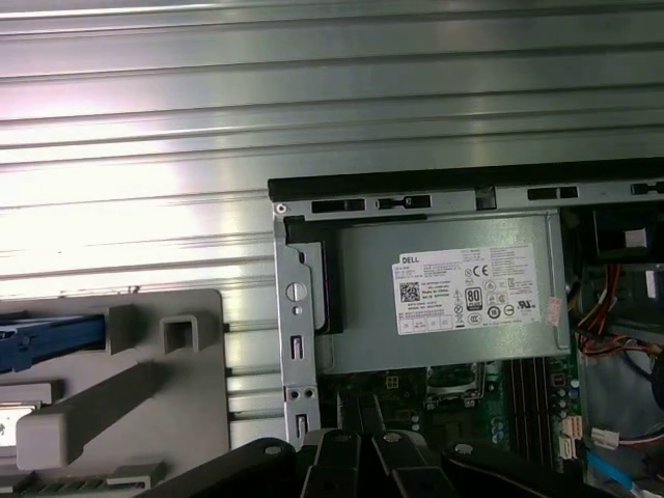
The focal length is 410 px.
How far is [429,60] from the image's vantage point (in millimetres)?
386

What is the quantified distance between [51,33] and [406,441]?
0.461 meters

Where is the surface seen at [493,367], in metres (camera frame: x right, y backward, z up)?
(0.141, -0.358, -0.099)

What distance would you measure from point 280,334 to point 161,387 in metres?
0.218

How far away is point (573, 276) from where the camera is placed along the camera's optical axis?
317 millimetres

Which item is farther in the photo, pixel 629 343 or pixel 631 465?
pixel 631 465

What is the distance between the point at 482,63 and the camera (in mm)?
388

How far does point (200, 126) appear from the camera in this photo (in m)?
0.376

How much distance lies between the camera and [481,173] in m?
0.210

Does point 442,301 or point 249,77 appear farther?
point 249,77

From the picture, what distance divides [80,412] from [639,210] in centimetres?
34.0

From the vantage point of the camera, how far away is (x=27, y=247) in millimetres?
367

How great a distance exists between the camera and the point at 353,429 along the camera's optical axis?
130 mm

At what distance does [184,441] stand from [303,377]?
22.4cm

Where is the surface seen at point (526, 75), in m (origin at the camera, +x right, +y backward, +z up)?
(0.186, -0.389, 0.172)

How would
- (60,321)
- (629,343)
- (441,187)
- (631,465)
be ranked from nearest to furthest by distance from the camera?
(441,187) → (60,321) → (629,343) → (631,465)

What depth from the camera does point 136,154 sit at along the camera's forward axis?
373mm
